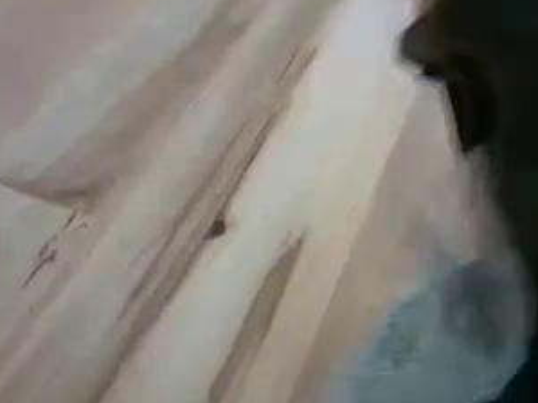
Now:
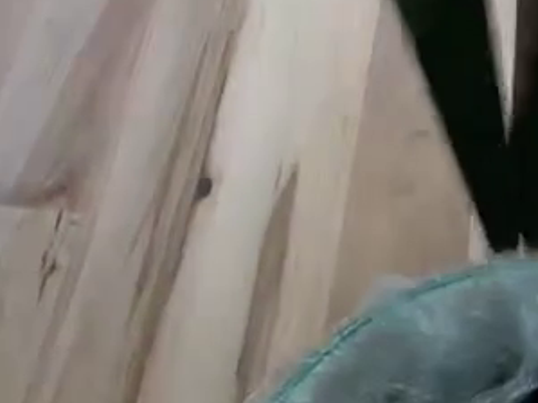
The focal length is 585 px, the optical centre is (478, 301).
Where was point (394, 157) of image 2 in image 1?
[388, 248]
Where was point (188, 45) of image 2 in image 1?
[233, 113]
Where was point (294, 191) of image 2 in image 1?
[297, 253]
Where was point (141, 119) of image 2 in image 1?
[176, 157]
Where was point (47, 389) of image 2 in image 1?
[10, 367]
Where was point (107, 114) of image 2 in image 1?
[145, 144]
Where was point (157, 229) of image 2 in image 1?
[166, 250]
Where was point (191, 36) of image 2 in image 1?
[238, 107]
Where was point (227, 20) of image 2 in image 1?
[272, 105]
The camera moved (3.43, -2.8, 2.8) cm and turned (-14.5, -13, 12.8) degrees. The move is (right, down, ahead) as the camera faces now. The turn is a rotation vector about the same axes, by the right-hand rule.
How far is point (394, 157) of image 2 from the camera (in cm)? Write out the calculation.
Match in image 1: (388, 248)
Lens distortion: small
Without the rotation = (388, 248) rotated by (14.5, 13, -12.8) degrees = (493, 102)
Shift in x = 493 - 394 = 99 px
Pixels from centre = 493 - 478 = 15 px
Depth = (focal length * move right - pixels from centre * move ahead) / shift = (585 * 3.43 - 15 * 2.8) / 99 = (2006.55 - 42) / 99 = 1964.55 / 99 = 19.8 cm
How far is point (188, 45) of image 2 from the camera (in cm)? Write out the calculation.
Match in image 1: (233, 113)
Lens distortion: small
Without the rotation = (233, 113) rotated by (14.5, 13, -12.8) degrees = (308, 4)
Shift in x = 308 - 188 = 120 px
Pixels from centre = 308 - 478 = -170 px
Depth = (focal length * move right - pixels from centre * move ahead) / shift = (585 * 3.43 - (-170) * 2.8) / 120 = (2006.55 - (-476)) / 120 = 2482.55 / 120 = 20.7 cm
